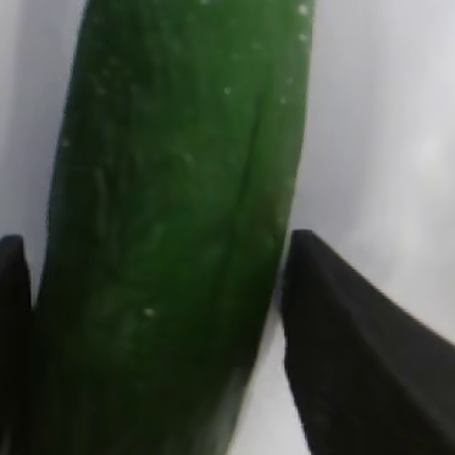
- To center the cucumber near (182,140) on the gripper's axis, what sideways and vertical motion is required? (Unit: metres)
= right by 0.004, up by 0.037
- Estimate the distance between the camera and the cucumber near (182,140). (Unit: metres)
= 0.090
